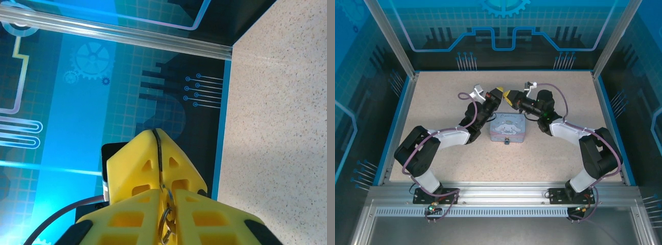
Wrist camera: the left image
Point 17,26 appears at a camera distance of 27.4 inches.
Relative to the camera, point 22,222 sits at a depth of 25.8 inches.
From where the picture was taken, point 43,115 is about 27.0 inches away.
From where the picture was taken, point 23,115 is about 26.7 inches away.
